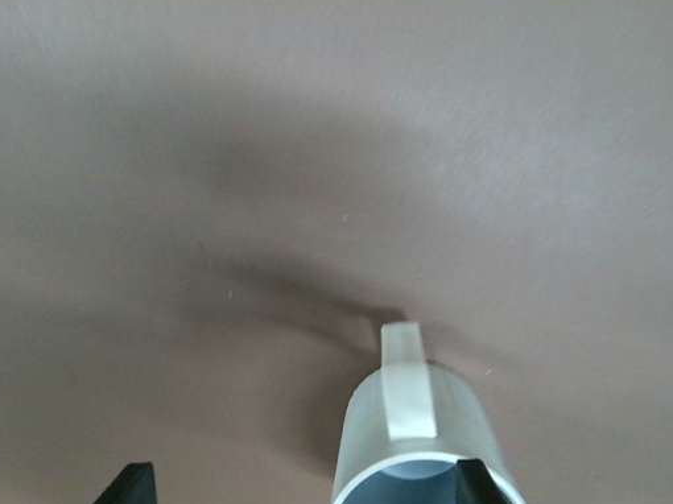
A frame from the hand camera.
sideways and up-down gripper shift to the cup near x=415, y=418 (mm): right by 40, then up by 2
forward reach from the fingertips to the cup near x=415, y=418 (mm): 35
